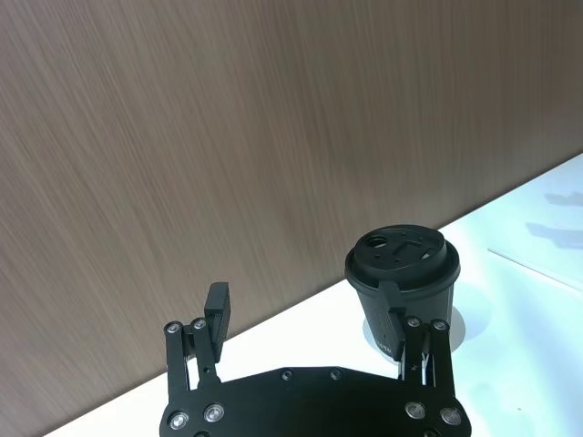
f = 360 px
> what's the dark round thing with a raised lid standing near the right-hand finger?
it's a black takeaway-style coffee cup with a lid on.
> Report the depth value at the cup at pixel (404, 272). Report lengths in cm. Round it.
26
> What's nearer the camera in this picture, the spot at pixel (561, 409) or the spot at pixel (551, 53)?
spot at pixel (561, 409)
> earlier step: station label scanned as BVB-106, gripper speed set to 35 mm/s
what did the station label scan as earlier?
it scanned as BVB-106
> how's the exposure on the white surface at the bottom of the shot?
very bright, looks overexposed
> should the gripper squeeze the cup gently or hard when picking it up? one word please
gently
